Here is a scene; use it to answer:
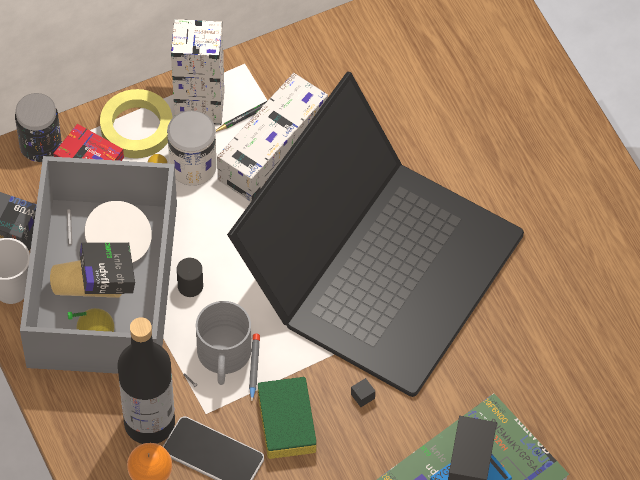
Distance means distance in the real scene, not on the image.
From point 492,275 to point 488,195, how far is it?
0.15 metres

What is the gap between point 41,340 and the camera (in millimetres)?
3849

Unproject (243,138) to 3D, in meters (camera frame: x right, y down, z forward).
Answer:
(-0.118, -0.157, 4.051)

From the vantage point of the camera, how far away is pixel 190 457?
3853 millimetres

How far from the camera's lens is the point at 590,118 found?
4166 mm

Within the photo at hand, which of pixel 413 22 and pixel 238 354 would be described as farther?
pixel 413 22

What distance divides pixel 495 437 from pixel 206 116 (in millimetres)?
669

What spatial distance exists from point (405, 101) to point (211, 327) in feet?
1.68

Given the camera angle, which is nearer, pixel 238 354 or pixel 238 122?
pixel 238 354

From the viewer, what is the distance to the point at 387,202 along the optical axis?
4.07 m

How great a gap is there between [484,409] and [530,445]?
8.8cm

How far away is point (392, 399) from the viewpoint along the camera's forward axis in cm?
391.4

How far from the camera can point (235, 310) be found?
3.91 metres

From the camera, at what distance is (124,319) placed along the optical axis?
3.97m

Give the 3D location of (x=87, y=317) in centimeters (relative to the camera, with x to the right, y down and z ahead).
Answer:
(-34.7, 11.6, 390.9)

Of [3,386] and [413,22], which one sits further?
[3,386]

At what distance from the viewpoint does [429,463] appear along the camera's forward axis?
383.2 cm
